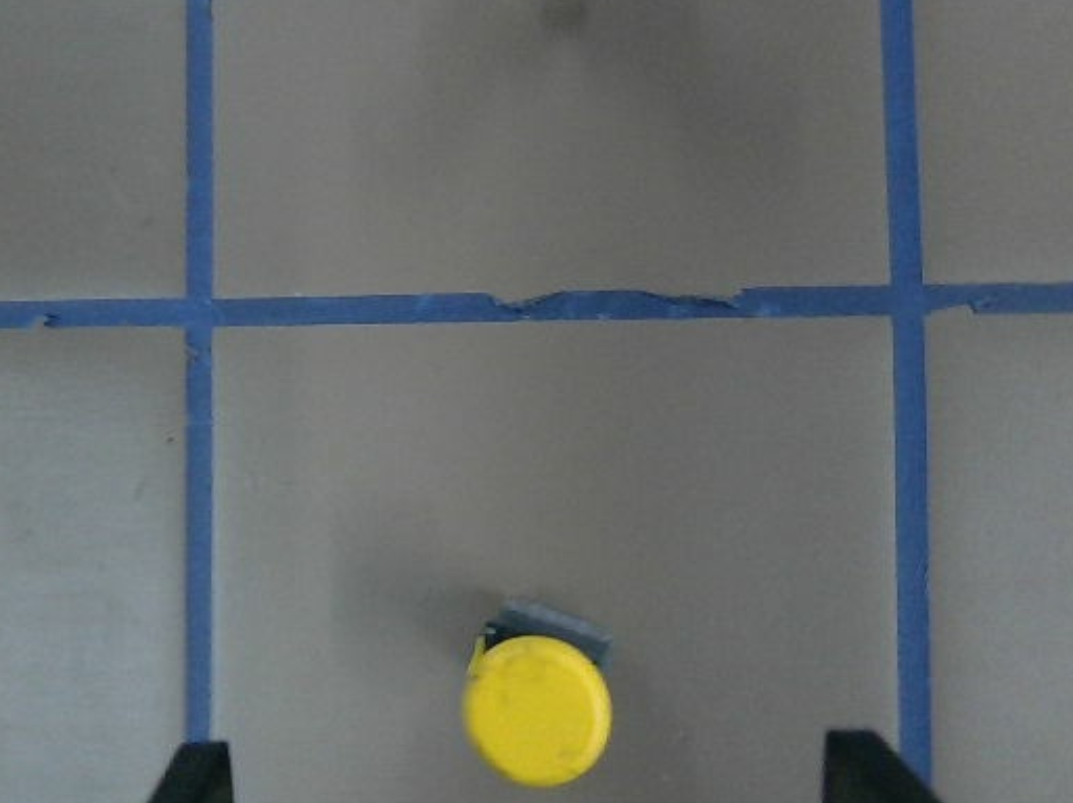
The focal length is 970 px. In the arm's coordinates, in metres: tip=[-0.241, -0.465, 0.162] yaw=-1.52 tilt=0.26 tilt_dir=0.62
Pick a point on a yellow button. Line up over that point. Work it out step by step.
Yellow button: at (536, 697)
Going straight down, the gripper lands at: (551, 657)
Error right in the picture ≈ -0.005 m
Error up in the picture ≈ -0.011 m
Picture right, in the arm's axes = (cos(yaw), sin(yaw)) = (cos(-1.52), sin(-1.52)) = (0.051, -0.999)
Picture up, in the arm's axes = (-sin(yaw), cos(yaw)) = (0.999, 0.051)
Move = error right · picture right + error up · picture up = -0.005 · (0.051, -0.999) + (-0.011) · (0.999, 0.051) = (-0.011, 0.004) m
New position = tip + move = (-0.241, -0.465) + (-0.011, 0.004) = (-0.252, -0.461) m
Distance to move = √((-0.011)² + 0.004²) = 0.012 m
Lined up before moving (within 0.02 m)? 0.012 < 0.02, so yes
